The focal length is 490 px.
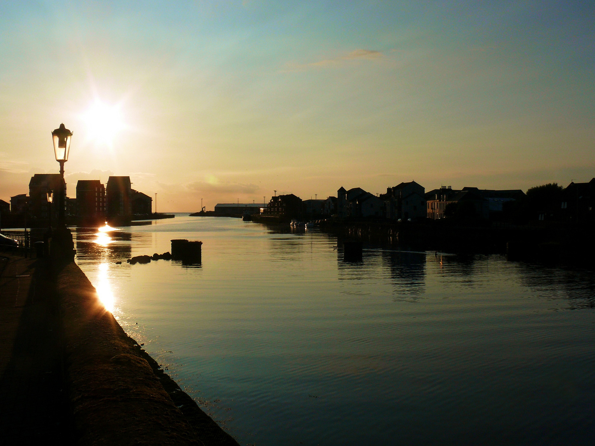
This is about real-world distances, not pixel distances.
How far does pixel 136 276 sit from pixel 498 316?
22026mm

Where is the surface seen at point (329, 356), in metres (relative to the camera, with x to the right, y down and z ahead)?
(0.83, 3.47, 12.85)

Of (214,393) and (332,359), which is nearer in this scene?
(214,393)

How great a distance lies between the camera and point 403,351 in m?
13.5

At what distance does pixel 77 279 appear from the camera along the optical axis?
13542mm

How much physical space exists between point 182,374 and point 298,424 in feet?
11.7

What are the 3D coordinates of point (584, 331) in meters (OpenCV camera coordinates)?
(9.40, 3.57, 16.23)

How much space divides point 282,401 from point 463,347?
644 centimetres

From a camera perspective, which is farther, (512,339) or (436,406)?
(512,339)

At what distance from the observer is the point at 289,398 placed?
32.4ft

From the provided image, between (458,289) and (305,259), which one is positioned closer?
(458,289)

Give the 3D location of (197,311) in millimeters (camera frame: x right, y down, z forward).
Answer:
(-3928, 3464, 19402)

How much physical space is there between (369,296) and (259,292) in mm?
5455

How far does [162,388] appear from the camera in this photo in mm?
6150

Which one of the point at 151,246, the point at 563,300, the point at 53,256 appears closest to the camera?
the point at 53,256

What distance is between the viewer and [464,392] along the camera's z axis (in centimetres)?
1042

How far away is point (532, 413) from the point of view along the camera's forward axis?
30.6 feet

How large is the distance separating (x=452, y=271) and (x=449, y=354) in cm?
2480

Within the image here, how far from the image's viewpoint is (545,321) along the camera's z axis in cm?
1791

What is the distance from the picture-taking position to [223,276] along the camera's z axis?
3240 centimetres

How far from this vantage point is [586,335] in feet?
51.6

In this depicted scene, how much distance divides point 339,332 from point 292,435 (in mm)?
7614

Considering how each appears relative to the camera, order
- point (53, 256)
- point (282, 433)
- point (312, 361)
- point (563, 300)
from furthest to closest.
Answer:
point (563, 300) > point (53, 256) > point (312, 361) > point (282, 433)
